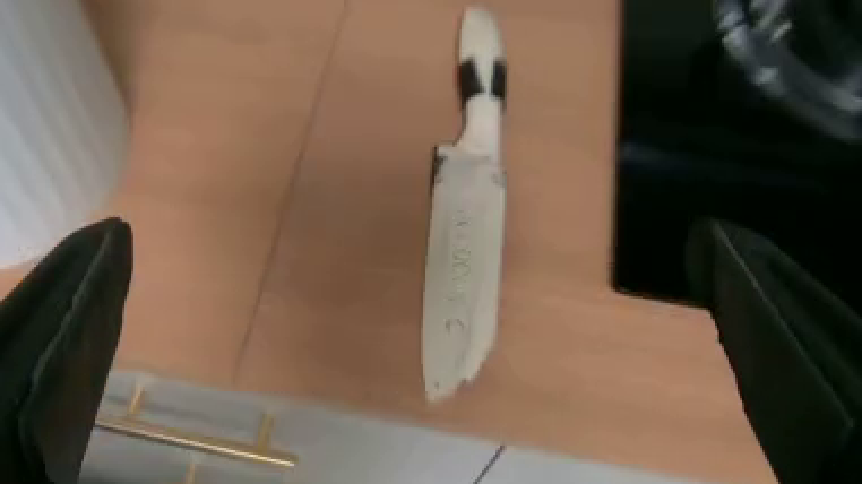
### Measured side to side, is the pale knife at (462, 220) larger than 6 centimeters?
no

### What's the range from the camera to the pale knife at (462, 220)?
Roughly 16.9 inches from the viewpoint.

